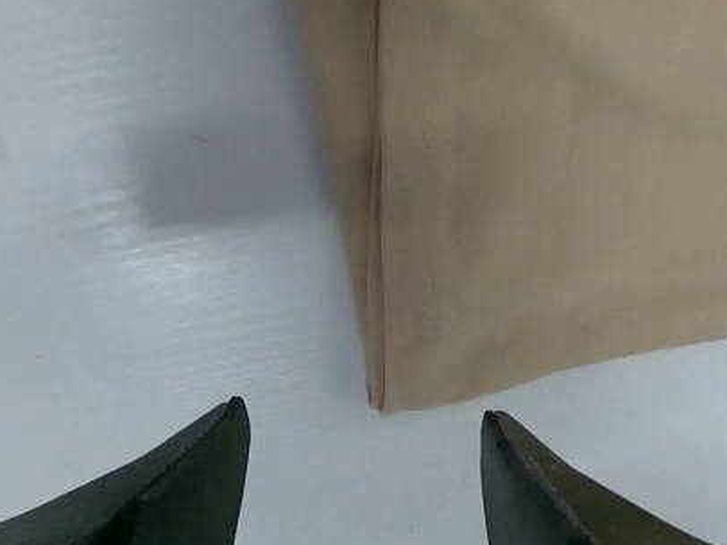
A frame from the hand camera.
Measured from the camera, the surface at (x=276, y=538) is 0.268 metres away.
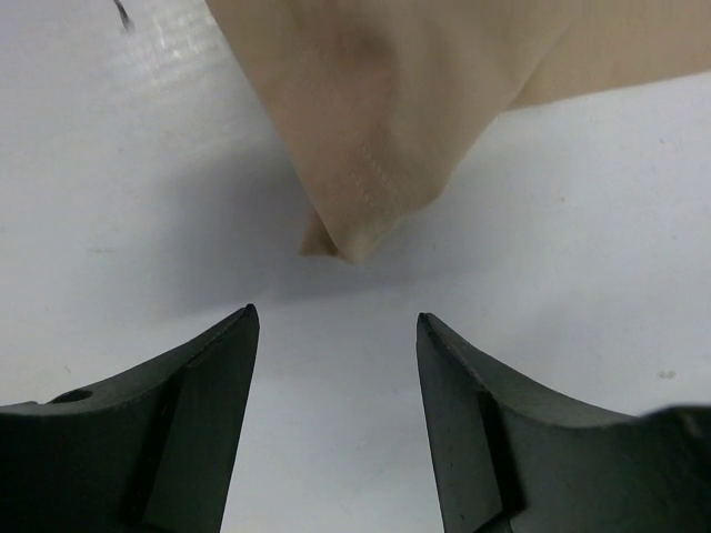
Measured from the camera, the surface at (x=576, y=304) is 0.196 metres away.
